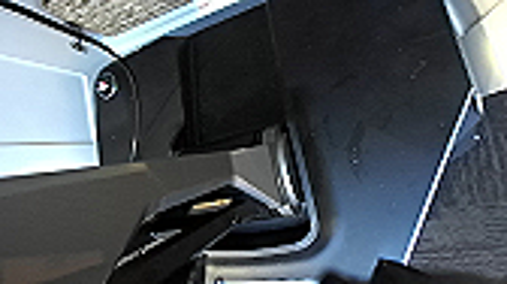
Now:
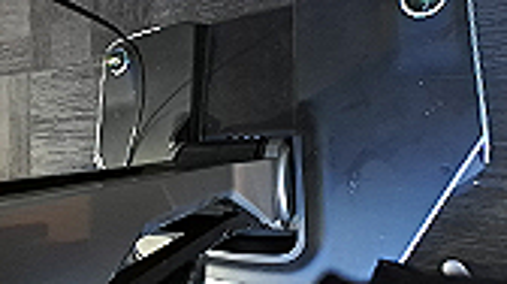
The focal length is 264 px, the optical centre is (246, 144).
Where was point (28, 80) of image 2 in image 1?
hidden
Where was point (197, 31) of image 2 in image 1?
[178, 43]
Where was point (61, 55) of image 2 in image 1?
hidden
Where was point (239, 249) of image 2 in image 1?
[254, 245]
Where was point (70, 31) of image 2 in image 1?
hidden
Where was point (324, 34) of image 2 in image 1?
[299, 21]
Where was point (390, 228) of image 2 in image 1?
[400, 194]
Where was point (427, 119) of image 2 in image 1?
[413, 82]
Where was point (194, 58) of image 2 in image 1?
[179, 68]
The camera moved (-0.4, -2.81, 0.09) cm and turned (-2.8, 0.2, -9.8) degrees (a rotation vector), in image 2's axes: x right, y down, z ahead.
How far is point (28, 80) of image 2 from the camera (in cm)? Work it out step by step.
Same point in image 1: hidden, so can't triangulate
Depth ~ 105.0 cm
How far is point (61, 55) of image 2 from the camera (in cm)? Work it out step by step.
Same point in image 1: hidden, so can't triangulate
Depth ~ 98.2 cm
